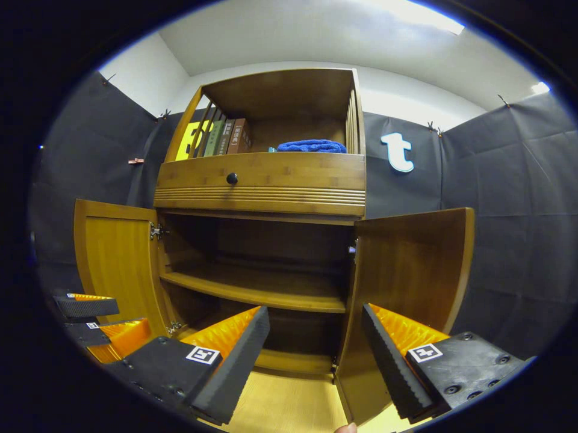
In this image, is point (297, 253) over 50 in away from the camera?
No.

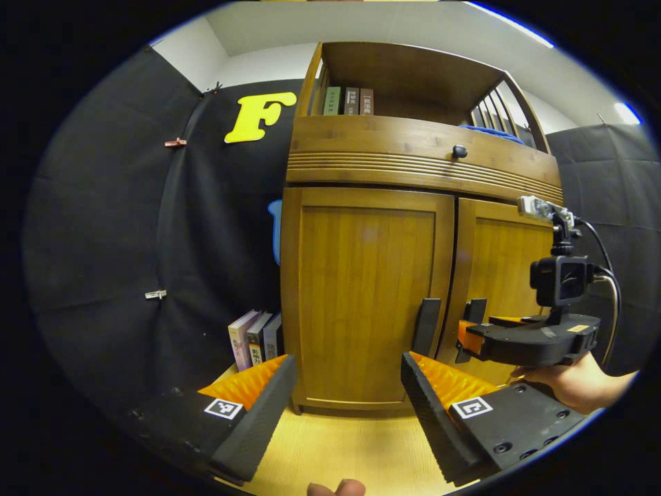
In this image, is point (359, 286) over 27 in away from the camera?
No.

